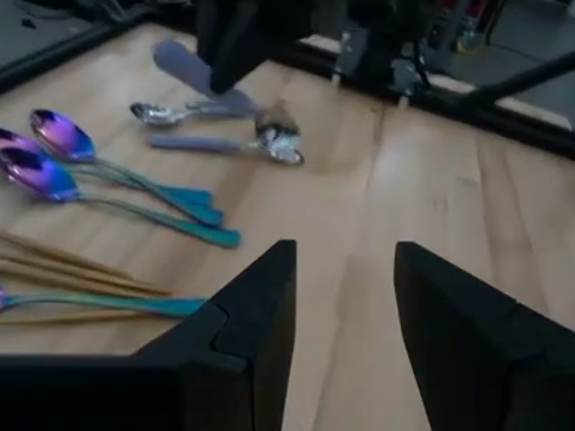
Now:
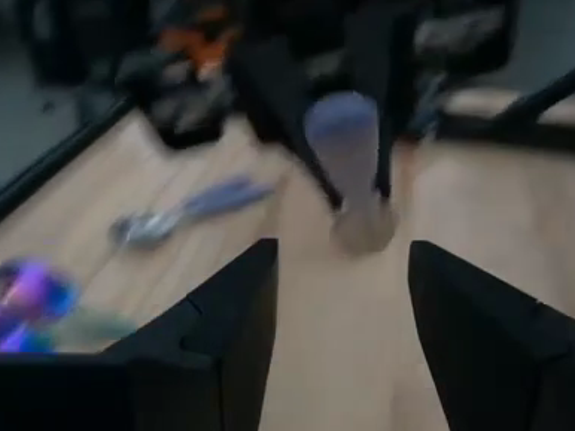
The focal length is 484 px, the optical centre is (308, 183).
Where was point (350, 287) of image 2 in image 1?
[322, 192]
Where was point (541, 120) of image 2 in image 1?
[499, 103]
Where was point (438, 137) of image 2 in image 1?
[411, 105]
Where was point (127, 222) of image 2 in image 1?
[144, 107]
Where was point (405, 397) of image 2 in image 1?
[354, 269]
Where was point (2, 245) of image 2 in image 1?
[28, 102]
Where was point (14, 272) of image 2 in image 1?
[48, 119]
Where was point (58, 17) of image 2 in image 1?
out of view
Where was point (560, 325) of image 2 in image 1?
on the gripper
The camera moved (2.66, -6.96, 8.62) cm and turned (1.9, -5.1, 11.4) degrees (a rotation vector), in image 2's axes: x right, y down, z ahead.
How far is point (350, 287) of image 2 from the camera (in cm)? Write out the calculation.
In image 1: (322, 192)
Lens distortion: small
With the camera's turn undone = (322, 192) rotated by (-1.9, 5.1, -11.4) degrees = (368, 201)
Disparity in y = 201 - 287 = -86 px
Pixels from centre = 201 - 183 = 18 px
Depth = (focal length * move down - pixels from centre * move ahead) / disparity = (484 * (-6.96) - 18 * 8.62) / (-86) = (-3368.64 - 155.16) / (-86) = -3523.8 / (-86) = 41.0 cm
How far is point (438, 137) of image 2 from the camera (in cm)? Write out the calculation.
In image 1: (411, 105)
Lens distortion: small
With the camera's turn undone = (411, 105) rotated by (-1.9, 5.1, -11.4) degrees = (440, 96)
Disparity in y = 96 - 137 = -41 px
Pixels from centre = 96 - 183 = -87 px
Depth = (focal length * move down - pixels from centre * move ahead) / disparity = (484 * (-6.96) - (-87) * 8.62) / (-41) = (-3368.64 - (-749.94)) / (-41) = -2618.7 / (-41) = 63.9 cm
